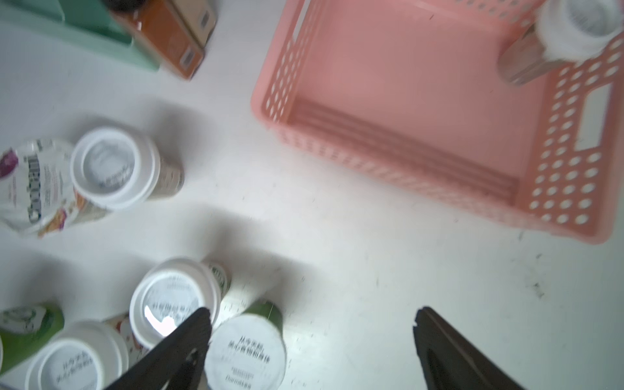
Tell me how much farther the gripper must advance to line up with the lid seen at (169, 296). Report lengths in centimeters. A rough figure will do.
7 centimeters more.
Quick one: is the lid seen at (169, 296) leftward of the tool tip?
yes
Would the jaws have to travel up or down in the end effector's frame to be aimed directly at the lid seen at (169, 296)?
The gripper should go down.
